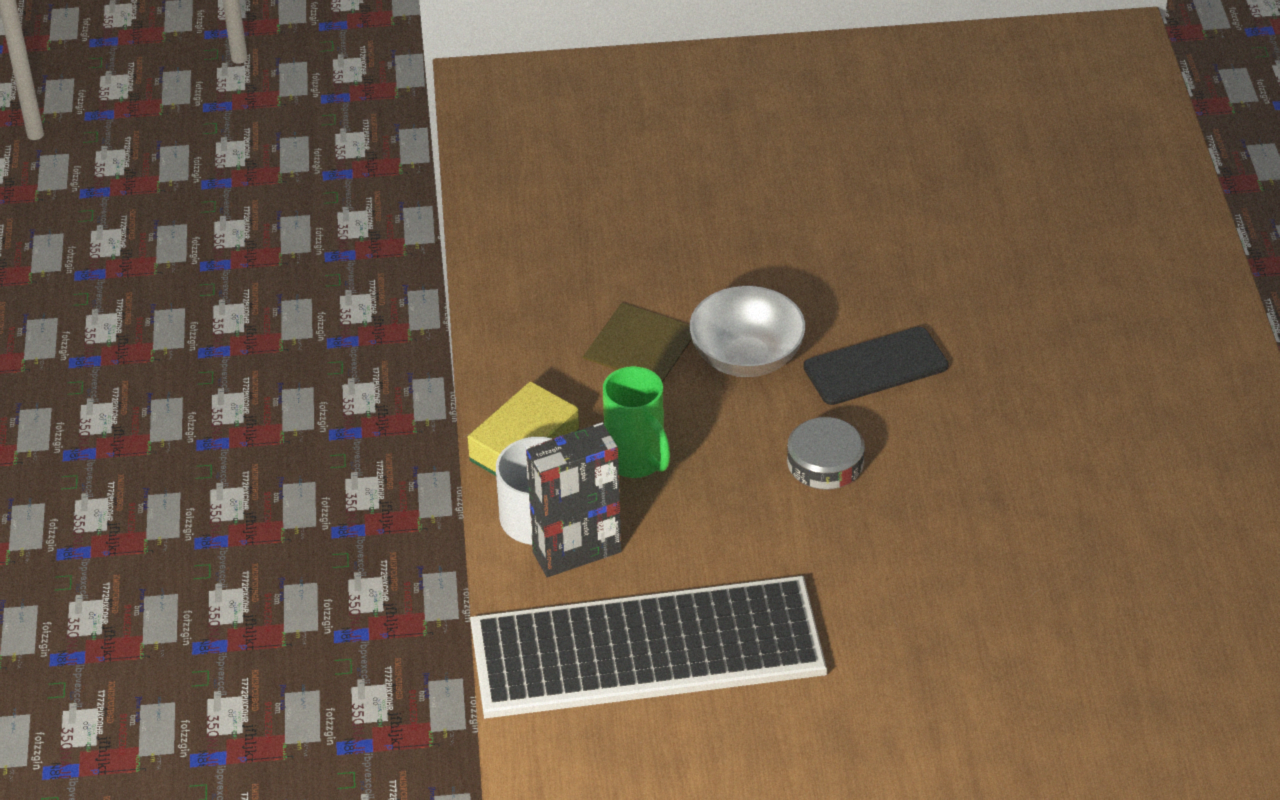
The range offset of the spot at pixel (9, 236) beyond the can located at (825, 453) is 5 feet.
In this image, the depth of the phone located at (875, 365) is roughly 11 feet.
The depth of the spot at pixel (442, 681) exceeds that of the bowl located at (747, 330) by 2 feet.
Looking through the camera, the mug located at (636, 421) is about 10 feet away.
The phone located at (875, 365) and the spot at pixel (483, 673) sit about 2 feet from each other.
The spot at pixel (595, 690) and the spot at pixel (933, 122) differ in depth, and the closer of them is the spot at pixel (595, 690).
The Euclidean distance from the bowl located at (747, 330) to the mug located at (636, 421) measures 1 foot.
